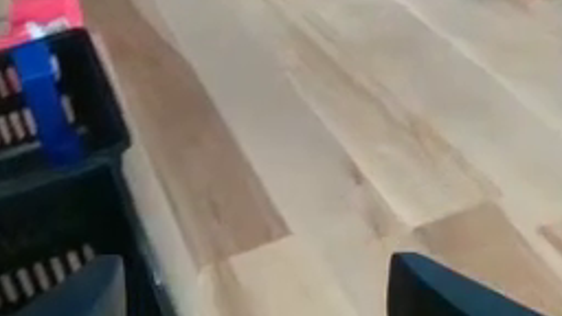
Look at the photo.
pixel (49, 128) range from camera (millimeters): 319
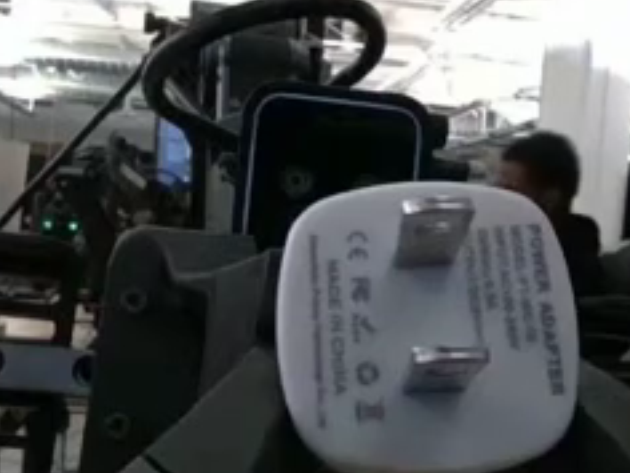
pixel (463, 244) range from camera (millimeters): 97
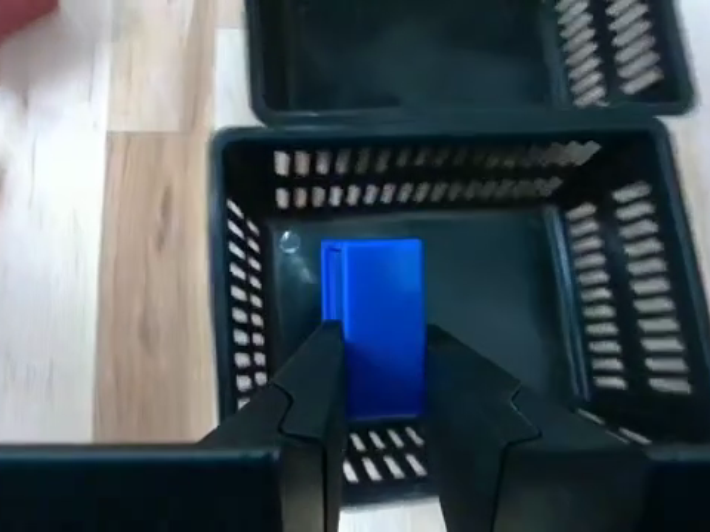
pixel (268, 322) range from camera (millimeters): 187
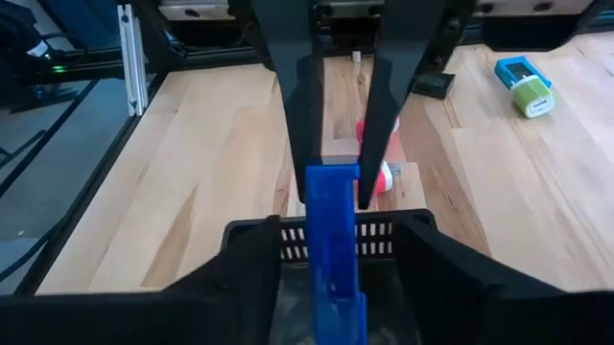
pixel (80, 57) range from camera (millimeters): 540
